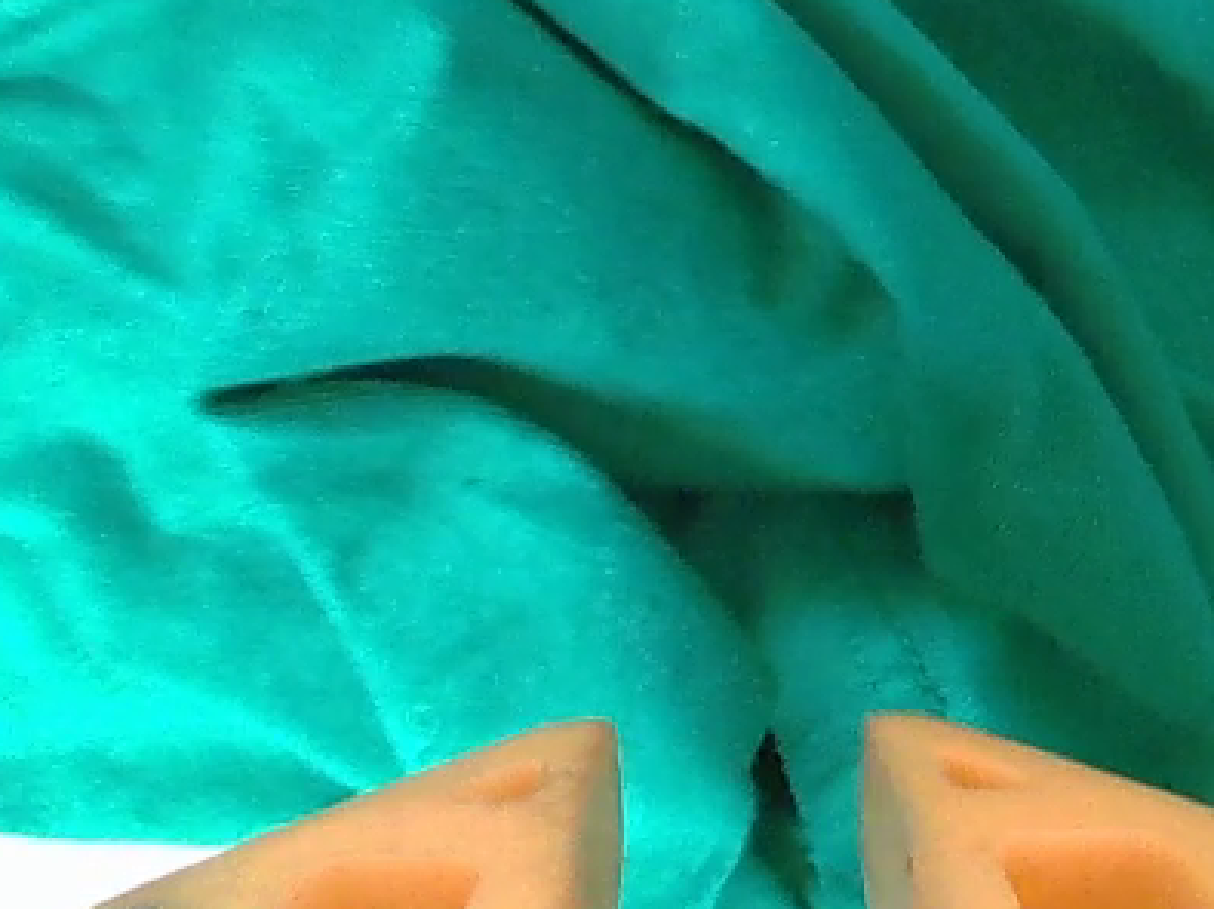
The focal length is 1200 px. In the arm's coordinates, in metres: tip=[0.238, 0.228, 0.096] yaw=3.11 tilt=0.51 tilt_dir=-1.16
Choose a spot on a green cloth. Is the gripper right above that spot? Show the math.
Green cloth: pixel (705, 164)
Going straight down, the gripper lands at: (813, 658)
Offset right in the image ≈ -0.009 m
Offset up in the image ≈ 0.052 m
Image right, in the arm's axes = (cos(yaw), sin(yaw)) = (cos(3.11), sin(3.11)) = (-1.000, 0.032)
Image up, in the arm's axes = (-sin(yaw), cos(yaw)) = (-0.032, -1.000)
Move = offset right × image right + offset up × image up = -0.009 × (-1.000, 0.032) + 0.052 × (-0.032, -1.000) = (0.007, -0.052) m
Goal = tip + move = (0.238, 0.228) + (0.007, -0.052) = (0.245, 0.176) m
Length of the move = √(0.007² + (-0.052)²) = 0.052 m
Lined up (within 0.02 m)? 0.052 ≥ 0.02, so no
